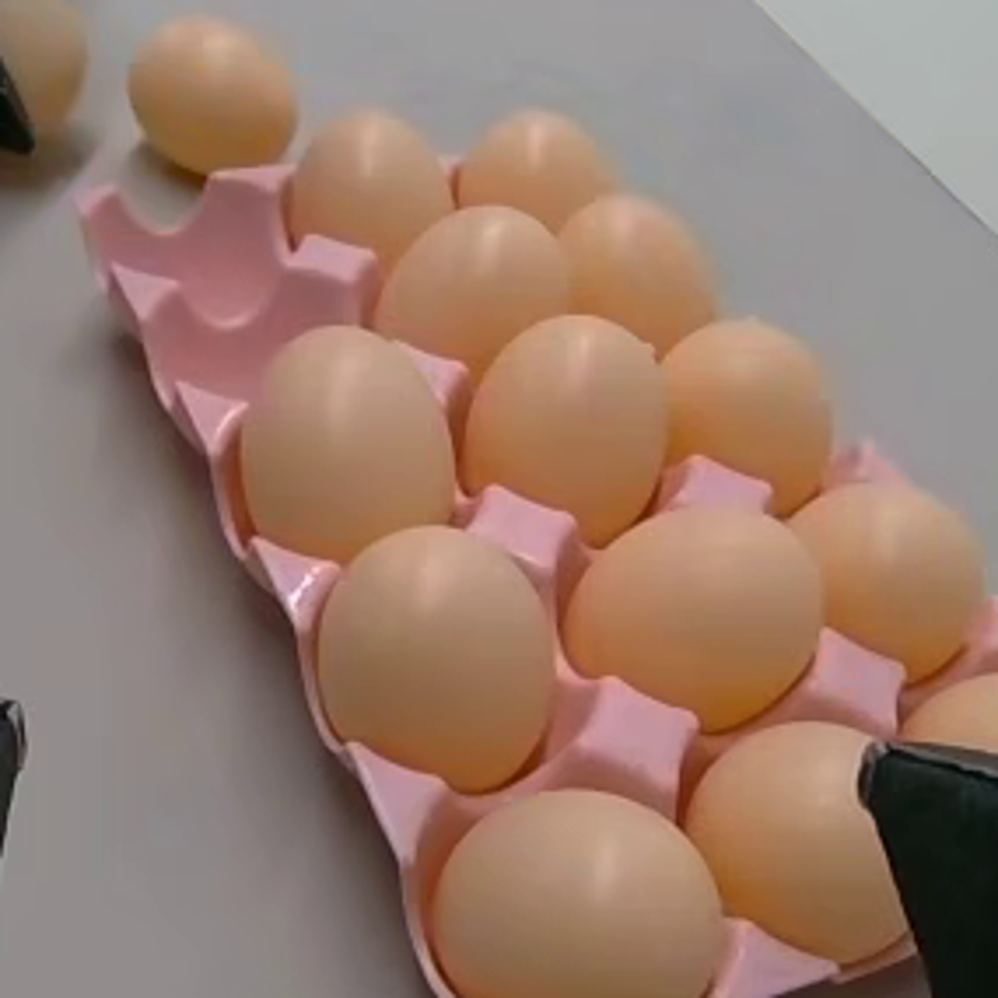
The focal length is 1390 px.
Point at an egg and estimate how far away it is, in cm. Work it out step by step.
Position in the image: (576, 908)
Opposite edges: (454, 855), (707, 982)
Span in pixels = √((707 - 454)² + (982 - 855)²) = 283 px
Actual span ≈ 4.0 cm
Distance = focal length × actual span / span in pixels = 1390 × 4.0 / 283 = 19.6 cm
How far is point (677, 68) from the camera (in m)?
0.475
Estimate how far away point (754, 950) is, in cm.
20.6
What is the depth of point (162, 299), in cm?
28.9
